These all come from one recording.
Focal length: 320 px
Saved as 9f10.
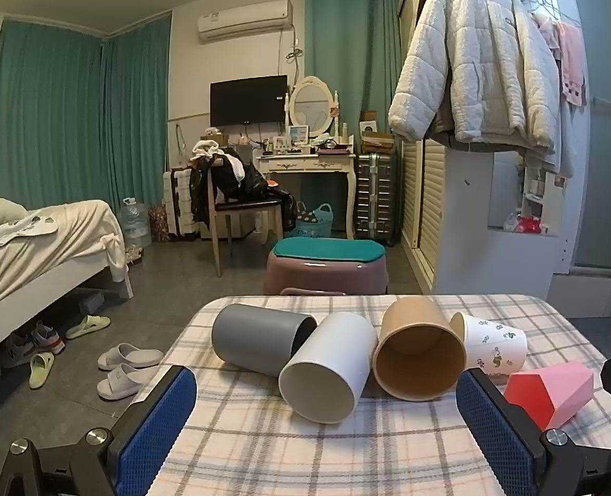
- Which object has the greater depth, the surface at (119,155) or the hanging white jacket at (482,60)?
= surface at (119,155)
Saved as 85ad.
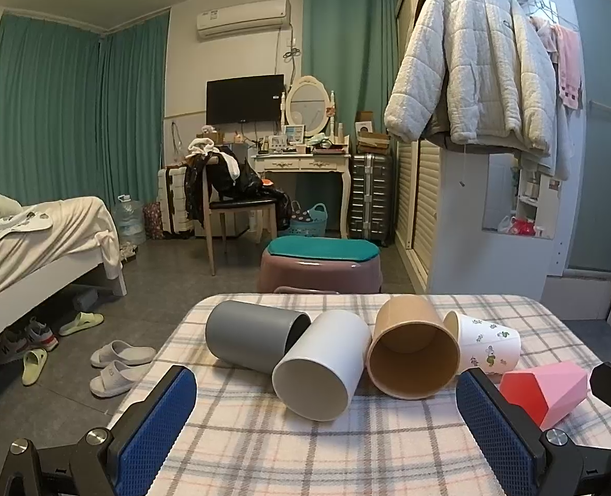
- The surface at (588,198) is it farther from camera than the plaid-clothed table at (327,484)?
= Yes.
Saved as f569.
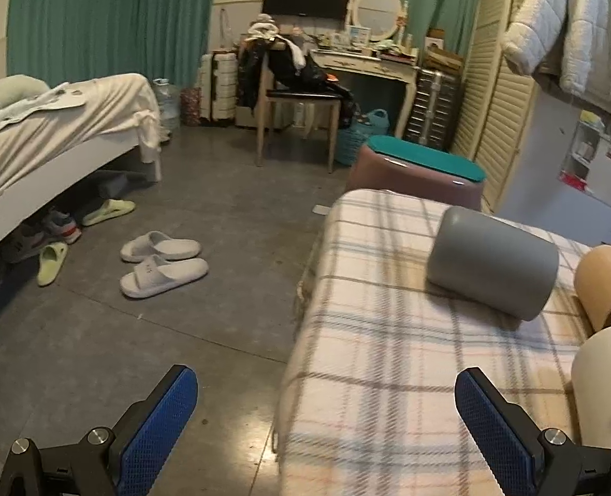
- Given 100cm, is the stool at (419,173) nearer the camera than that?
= Yes.
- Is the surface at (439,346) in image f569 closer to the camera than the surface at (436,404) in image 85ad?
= Yes.
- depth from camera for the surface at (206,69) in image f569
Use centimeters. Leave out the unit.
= 226.2
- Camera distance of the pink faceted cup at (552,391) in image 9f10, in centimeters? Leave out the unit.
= 18.0
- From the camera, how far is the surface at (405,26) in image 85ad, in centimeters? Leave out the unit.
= 197.9
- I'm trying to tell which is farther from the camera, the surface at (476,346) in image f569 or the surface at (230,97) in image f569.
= surface at (230,97) in image f569
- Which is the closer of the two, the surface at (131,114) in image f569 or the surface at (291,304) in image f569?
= surface at (291,304) in image f569
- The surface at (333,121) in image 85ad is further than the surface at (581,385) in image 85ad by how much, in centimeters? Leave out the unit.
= 235.9
